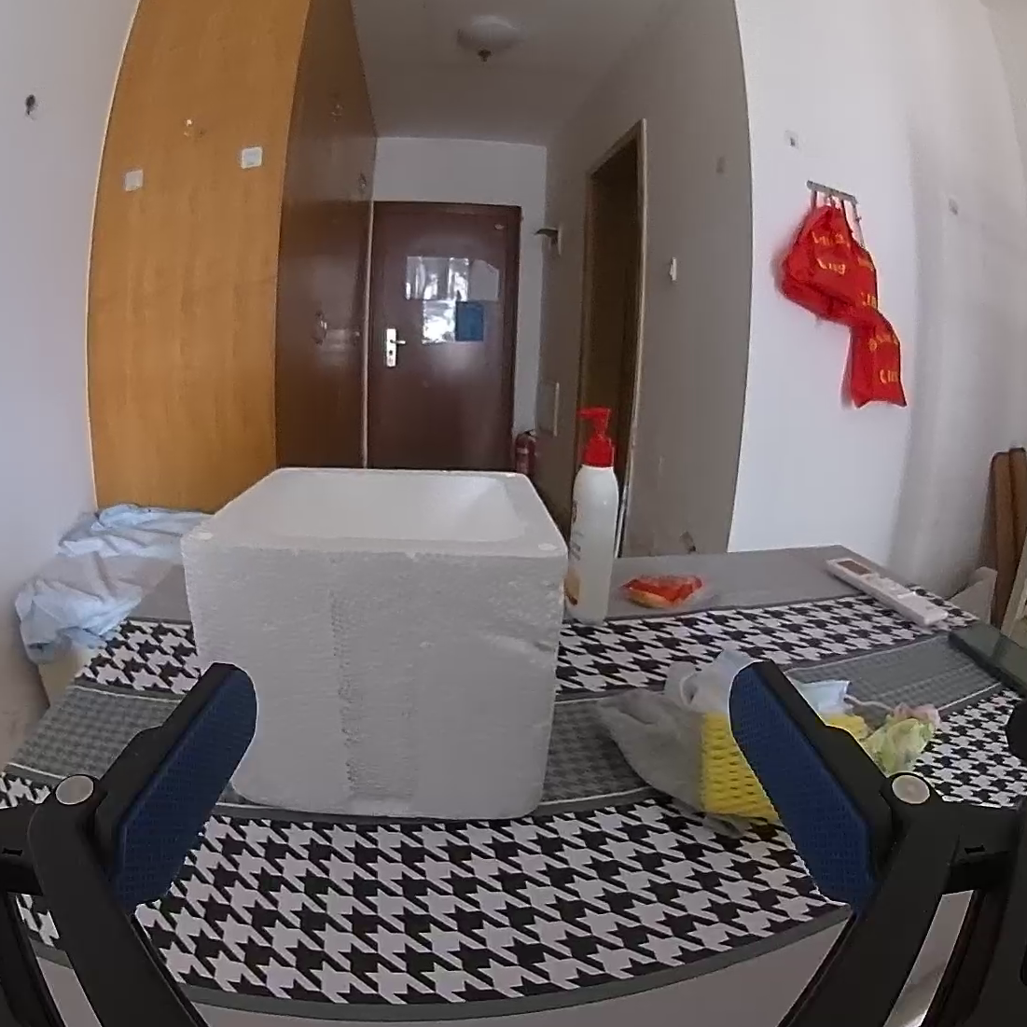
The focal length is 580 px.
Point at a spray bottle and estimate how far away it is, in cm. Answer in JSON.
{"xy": [598, 495], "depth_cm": 50.8}
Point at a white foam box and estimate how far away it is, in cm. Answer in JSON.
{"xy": [391, 609], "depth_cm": 24.7}
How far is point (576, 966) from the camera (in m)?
0.190
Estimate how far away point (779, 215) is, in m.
1.347
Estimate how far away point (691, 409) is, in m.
1.800
